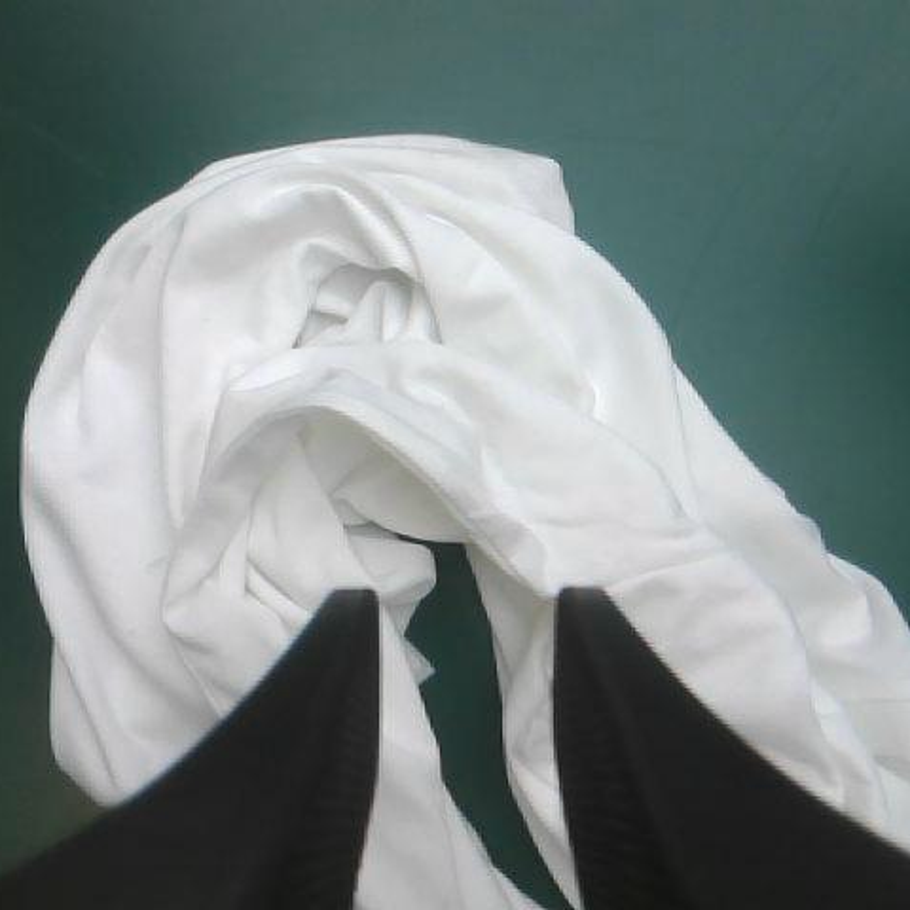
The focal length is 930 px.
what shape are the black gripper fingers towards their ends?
tapered, with narrow blunt tips
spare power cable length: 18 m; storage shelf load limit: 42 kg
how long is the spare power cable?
the spare power cable is 18 m long.
How much does the wrist need to advance for the fingertips to be even with the T-shirt @ <436, 380>?
approx. 17.0 centimetres
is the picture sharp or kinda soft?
a bit soft and grainy
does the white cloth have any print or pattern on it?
no, it looks plain white with just folds and wrinkles.
